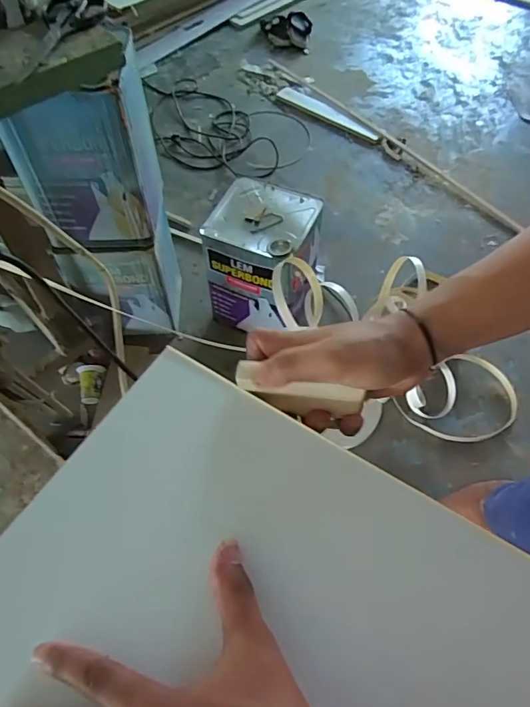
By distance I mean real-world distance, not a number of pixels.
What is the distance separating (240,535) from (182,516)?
0.130 ft

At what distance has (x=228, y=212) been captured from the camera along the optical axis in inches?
46.21

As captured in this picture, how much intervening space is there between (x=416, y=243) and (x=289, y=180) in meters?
0.529

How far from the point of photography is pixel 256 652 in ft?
0.806

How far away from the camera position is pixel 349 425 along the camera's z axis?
0.371 meters

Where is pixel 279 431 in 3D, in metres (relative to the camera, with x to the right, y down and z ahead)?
(0.010, 0.054, 0.334)

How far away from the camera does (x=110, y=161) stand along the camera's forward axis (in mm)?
925

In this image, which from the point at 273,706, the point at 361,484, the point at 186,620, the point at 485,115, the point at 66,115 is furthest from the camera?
the point at 485,115

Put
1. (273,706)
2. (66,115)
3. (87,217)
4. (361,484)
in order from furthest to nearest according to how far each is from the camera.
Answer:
1. (87,217)
2. (66,115)
3. (361,484)
4. (273,706)

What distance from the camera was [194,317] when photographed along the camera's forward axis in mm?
1415

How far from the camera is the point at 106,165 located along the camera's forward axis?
0.934m

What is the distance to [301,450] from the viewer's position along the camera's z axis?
32.9 cm

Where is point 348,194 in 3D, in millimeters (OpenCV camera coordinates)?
(298, -567, 1736)

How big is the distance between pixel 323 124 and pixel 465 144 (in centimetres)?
55.3

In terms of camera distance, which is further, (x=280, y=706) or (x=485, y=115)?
(x=485, y=115)

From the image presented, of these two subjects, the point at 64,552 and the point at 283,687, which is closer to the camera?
the point at 283,687

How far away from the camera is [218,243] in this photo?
44.44 inches

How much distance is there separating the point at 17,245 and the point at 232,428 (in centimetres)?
100.3

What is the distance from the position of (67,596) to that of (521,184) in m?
1.964

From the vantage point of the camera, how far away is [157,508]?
0.319 metres

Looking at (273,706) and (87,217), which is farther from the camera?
(87,217)

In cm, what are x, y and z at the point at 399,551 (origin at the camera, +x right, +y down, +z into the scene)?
(8.2, 12.1, 29.7)

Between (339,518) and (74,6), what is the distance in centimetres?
68.2
